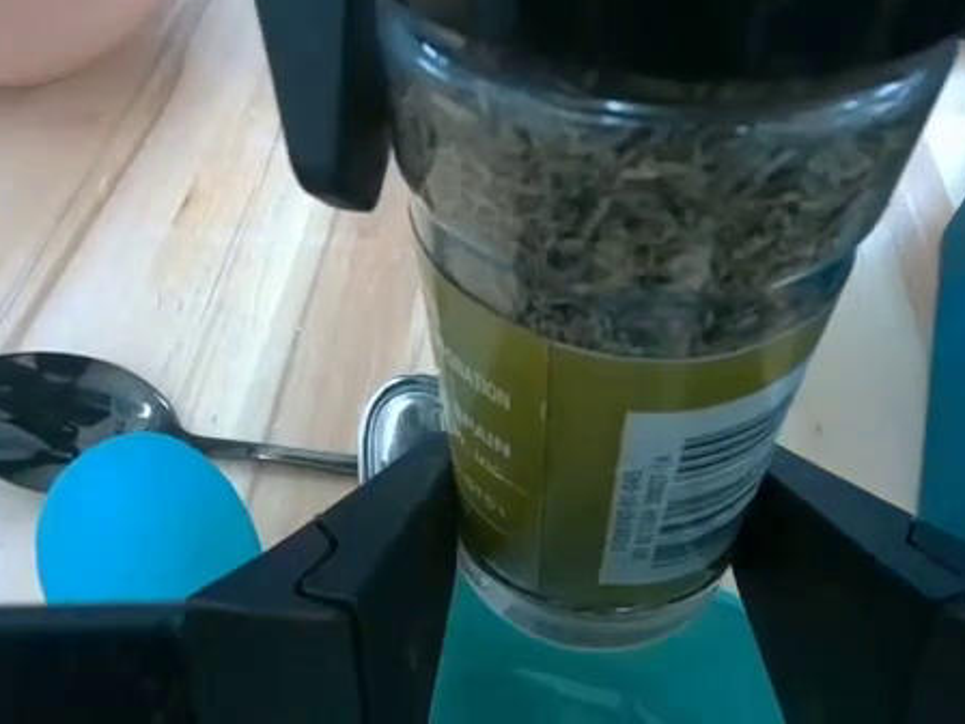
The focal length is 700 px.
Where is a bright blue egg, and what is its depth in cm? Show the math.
Position in the image: (145, 526)
Opposite edges: (39, 518), (248, 518)
Size in pixels = 248 - 39 = 209 px
Real size: about 3.9 cm
Depth = focal length * real size / size in pixels = 700 * 3.9 / 209 = 13.1 cm
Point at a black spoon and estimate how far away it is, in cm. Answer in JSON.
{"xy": [29, 404], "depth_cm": 17.7}
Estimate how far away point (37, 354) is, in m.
0.187
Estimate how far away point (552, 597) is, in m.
0.088
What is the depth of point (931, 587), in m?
0.061
